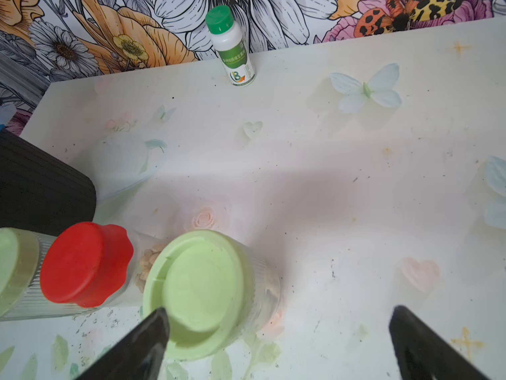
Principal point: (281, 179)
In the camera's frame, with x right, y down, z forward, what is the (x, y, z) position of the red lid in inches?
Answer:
(-6.5, 2.5, 7.5)
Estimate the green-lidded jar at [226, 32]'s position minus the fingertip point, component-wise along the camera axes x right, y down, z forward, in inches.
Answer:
(-3.1, -10.5, 9.4)
